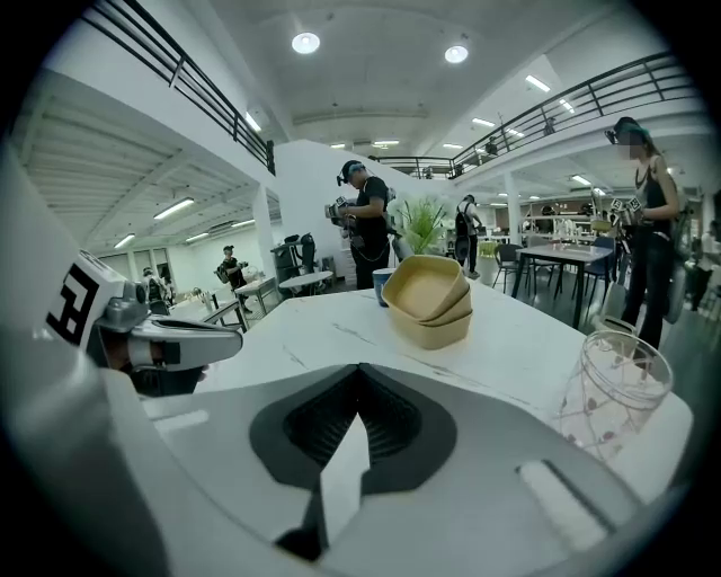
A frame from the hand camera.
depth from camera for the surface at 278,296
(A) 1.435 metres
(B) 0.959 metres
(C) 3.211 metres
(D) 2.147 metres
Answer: (C)
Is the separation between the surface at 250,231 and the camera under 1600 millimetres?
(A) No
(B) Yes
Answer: (A)
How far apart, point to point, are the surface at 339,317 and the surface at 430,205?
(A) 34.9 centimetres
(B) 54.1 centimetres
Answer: (A)
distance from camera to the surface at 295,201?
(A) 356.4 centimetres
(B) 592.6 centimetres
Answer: (A)
